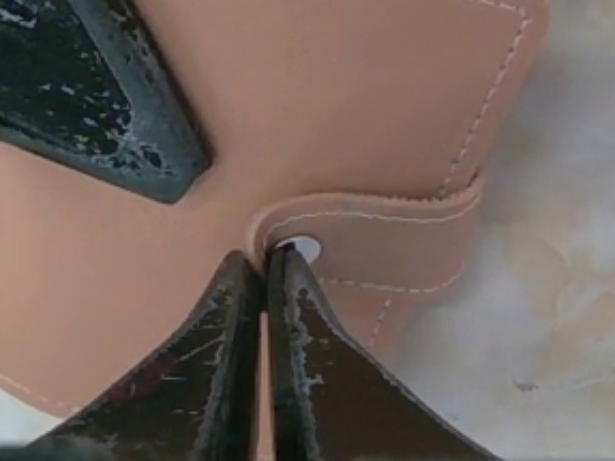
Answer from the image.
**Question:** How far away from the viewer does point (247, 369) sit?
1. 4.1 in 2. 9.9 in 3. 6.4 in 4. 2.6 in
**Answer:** 1. 4.1 in

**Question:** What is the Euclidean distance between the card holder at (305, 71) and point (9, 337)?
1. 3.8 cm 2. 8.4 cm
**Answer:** 2. 8.4 cm

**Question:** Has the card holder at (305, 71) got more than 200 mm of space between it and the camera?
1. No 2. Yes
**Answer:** 1. No

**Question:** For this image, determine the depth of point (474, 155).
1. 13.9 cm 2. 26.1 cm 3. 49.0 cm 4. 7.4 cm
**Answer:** 1. 13.9 cm

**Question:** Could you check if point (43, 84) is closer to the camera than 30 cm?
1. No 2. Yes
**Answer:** 2. Yes

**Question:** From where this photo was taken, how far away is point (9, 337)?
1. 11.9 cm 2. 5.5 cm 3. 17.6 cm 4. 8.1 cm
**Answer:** 3. 17.6 cm

